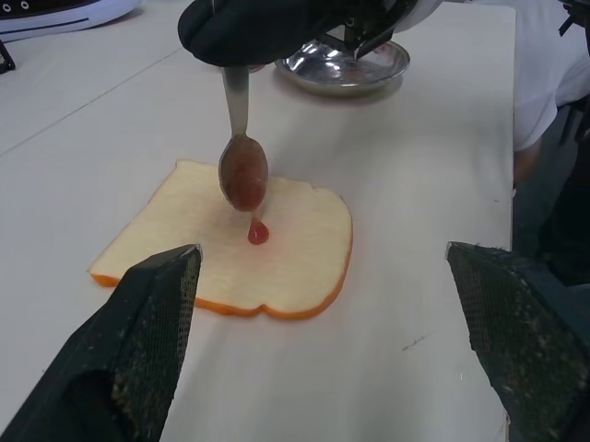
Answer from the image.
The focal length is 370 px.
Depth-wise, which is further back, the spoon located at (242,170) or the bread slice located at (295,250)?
The bread slice.

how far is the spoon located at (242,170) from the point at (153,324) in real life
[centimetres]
Approx. 11.8 cm.

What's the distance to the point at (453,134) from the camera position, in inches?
Approx. 12.0 in.

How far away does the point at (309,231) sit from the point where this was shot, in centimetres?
Approx. 21.7 cm.

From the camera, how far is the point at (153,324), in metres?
Approx. 0.068 m.

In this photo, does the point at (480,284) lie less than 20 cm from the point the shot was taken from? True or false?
True.

